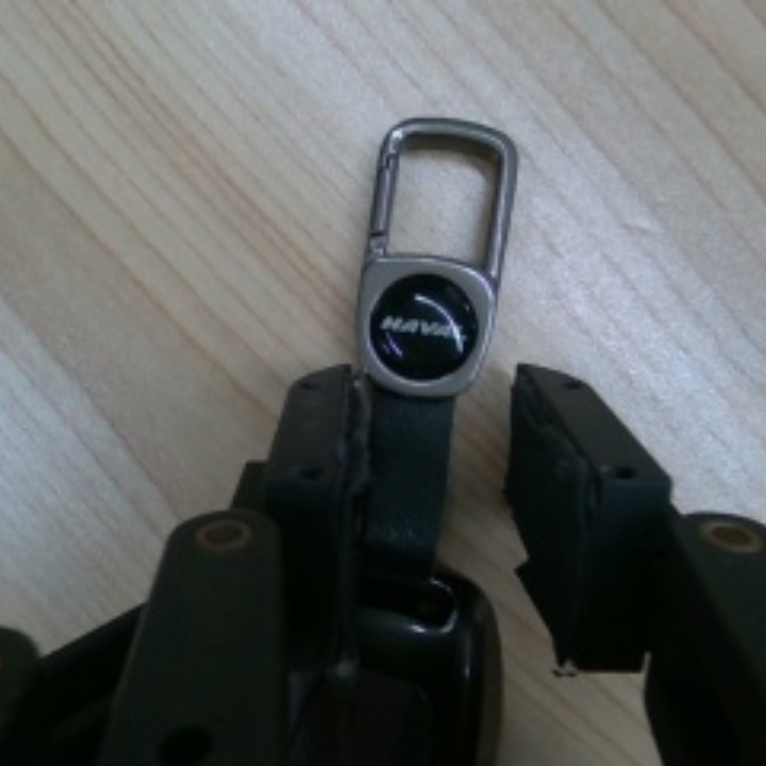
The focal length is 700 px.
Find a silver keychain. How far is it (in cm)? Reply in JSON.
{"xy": [426, 295], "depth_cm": 8.7}
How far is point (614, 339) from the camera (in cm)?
11.2
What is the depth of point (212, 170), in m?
0.112
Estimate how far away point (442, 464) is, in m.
0.088
